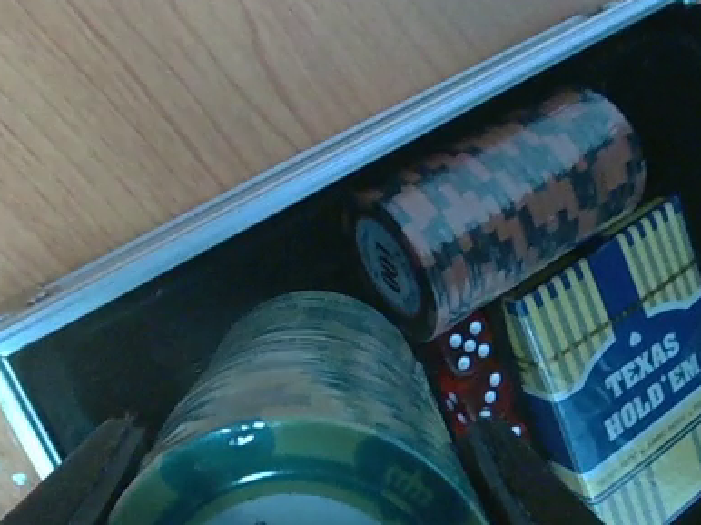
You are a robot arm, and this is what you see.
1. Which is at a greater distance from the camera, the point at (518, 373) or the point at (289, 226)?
the point at (518, 373)
